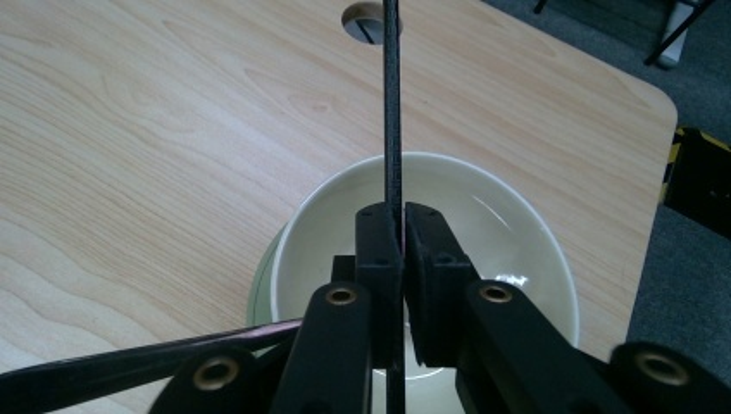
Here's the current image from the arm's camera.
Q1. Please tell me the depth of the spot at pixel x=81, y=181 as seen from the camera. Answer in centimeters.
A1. 21.8 cm

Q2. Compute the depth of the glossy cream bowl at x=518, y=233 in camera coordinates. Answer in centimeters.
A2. 17.2 cm

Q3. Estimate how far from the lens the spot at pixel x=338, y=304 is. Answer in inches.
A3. 2.6 in

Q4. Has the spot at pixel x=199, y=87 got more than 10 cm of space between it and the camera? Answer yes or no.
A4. Yes

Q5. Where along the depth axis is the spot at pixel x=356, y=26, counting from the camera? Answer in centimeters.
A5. 30.1 cm

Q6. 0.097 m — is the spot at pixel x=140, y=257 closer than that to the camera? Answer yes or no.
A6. No

